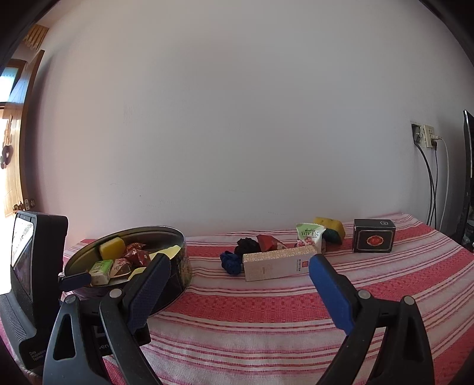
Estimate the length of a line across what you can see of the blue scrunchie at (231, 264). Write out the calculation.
Actual span ≈ 3.5 cm
Edge pixels: (227, 272), (234, 253)
Apparent span = sqrt((234 - 227)^2 + (272 - 253)^2) = 20 px
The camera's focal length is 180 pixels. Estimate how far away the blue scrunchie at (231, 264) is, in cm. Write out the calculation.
Distance = focal length * actual span / apparent span = 180 * 3.5 / 20 = 31.5 cm
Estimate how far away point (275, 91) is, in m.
0.392
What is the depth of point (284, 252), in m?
0.283
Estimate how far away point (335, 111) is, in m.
0.392
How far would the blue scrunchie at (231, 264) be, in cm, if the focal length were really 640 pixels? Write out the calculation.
Distance = focal length * actual span / apparent span = 640 * 3.5 / 20 = 112.0 cm
